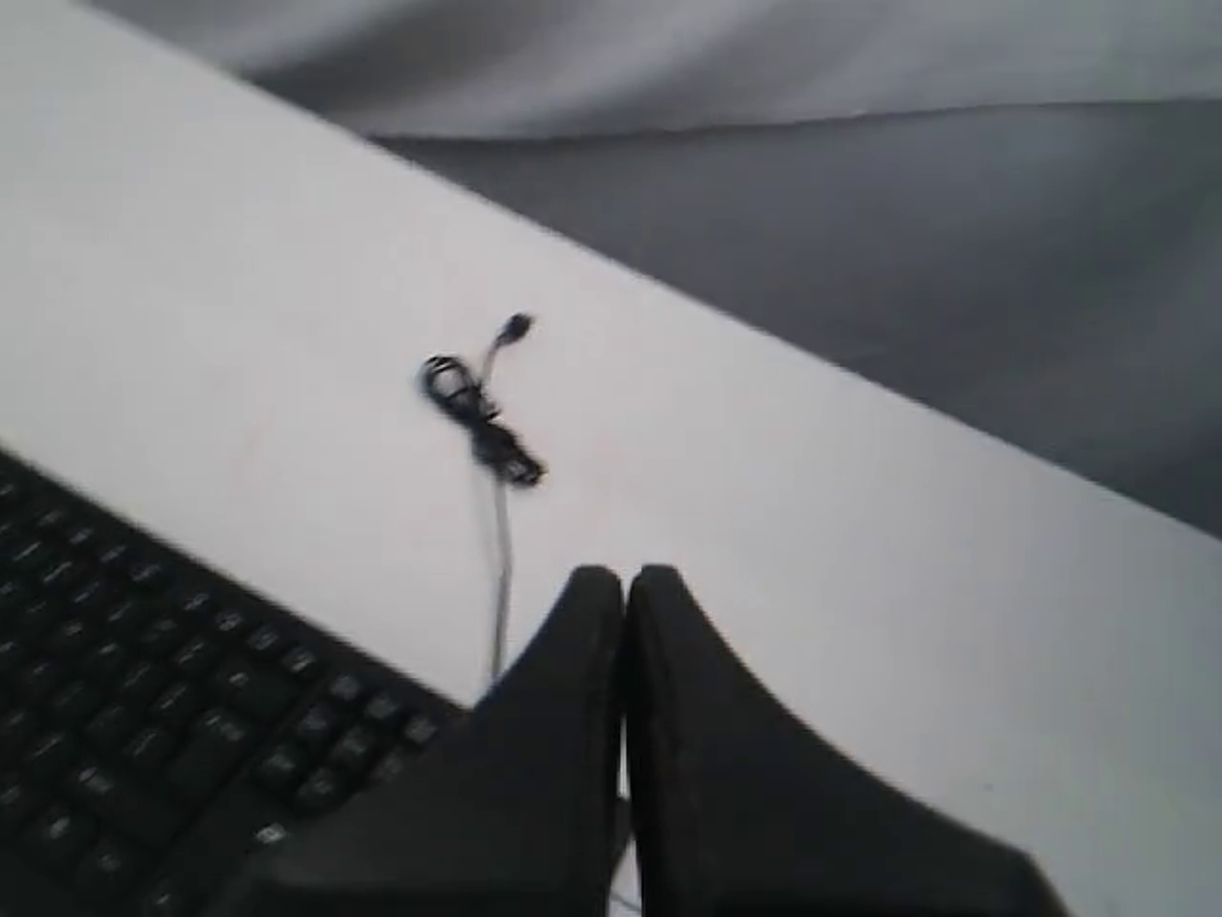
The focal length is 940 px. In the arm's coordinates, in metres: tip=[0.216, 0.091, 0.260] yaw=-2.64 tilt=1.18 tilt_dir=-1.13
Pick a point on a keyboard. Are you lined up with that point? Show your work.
Keyboard: pixel (184, 725)
Going straight down, the gripper lands: below the image
Offset right in the image: about -0.121 m
Offset up in the image: about 0.125 m
Image right, in the arm's axes = (cos(yaw), sin(yaw)) = (cos(-2.64), sin(-2.64)) = (-0.877, -0.481)
Image up, in the arm's axes = (-sin(yaw), cos(yaw)) = (0.481, -0.877)
Move = offset right * image right + offset up * image up = -0.121 * (-0.877, -0.481) + 0.125 * (0.481, -0.877) = (0.166, -0.051) m
New position = tip + move = (0.216, 0.091) + (0.166, -0.051) = (0.382, 0.040) m
Length of the move = sqrt(0.166^2 + (-0.051)^2) = 0.174 m
Lined up (within 0.02 m)? 0.174 >= 0.02, so no
